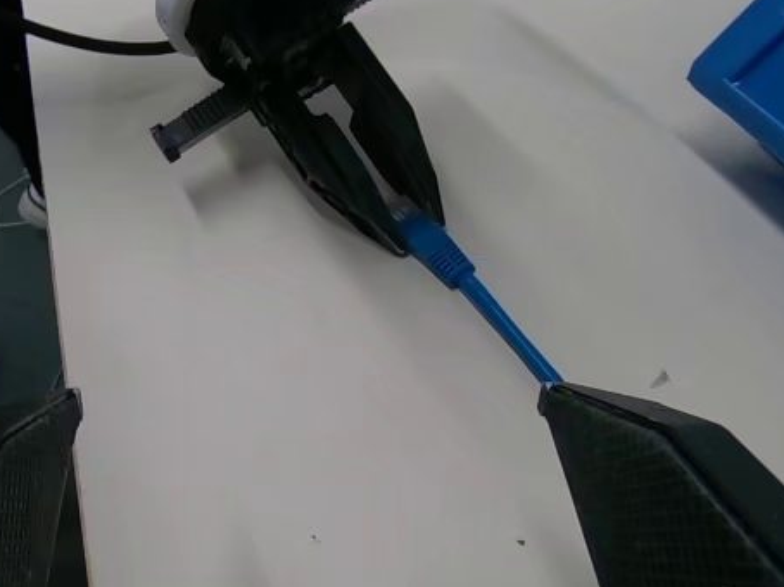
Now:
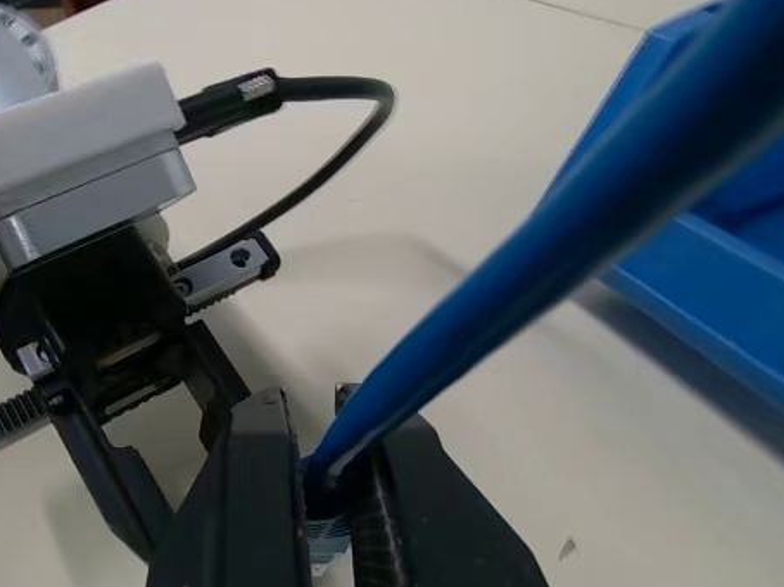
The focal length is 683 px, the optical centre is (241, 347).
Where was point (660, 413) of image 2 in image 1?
[757, 288]
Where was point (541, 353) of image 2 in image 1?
[649, 217]
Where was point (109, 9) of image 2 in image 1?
out of view
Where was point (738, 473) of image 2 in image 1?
out of view
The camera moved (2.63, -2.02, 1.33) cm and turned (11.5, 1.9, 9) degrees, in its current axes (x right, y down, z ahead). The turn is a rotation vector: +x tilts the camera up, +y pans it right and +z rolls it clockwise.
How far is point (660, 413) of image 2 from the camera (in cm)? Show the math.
Match in image 1: (757, 288)
Lens distortion: too large to triangulate
Estimated depth ≈ 20.6 cm
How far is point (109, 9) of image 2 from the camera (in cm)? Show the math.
Match in image 1: out of view, so can't triangulate
Estimated depth ≈ 60.9 cm
